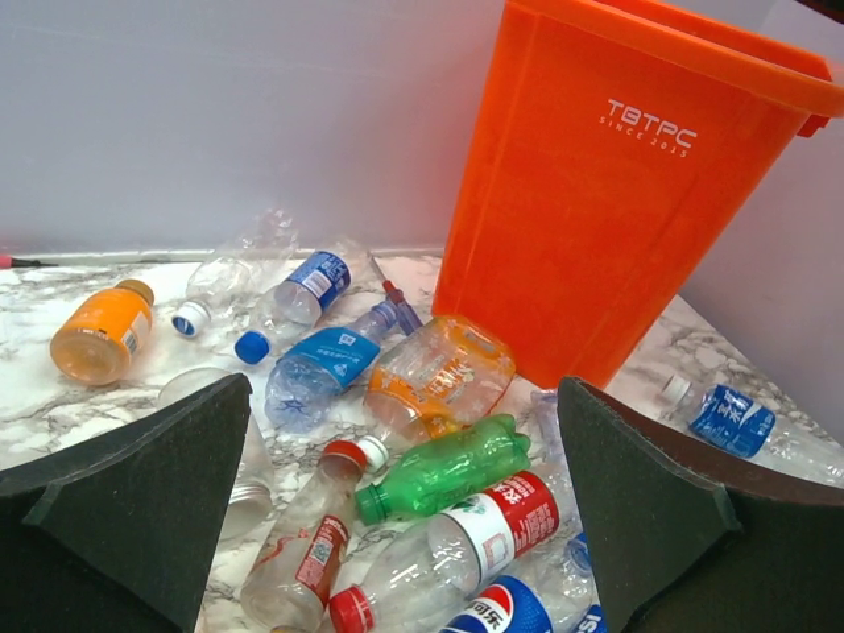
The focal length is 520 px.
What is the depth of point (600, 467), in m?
0.114
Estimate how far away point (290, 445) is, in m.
0.476
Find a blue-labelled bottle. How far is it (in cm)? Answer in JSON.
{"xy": [323, 363], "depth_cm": 49.9}
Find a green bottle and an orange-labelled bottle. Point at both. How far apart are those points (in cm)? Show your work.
Green bottle: pixel (452, 467), depth ≈ 44.0 cm
Orange-labelled bottle: pixel (95, 346), depth ≈ 44.5 cm
Difference across the image ≈ 32.7 cm
Depth difference = 44.5 - 44.0 = 0.5 cm
Distance = √(difference across the image² + depth difference²) = √(32.7² + 0.5²) = 32.7 cm
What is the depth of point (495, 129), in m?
0.497
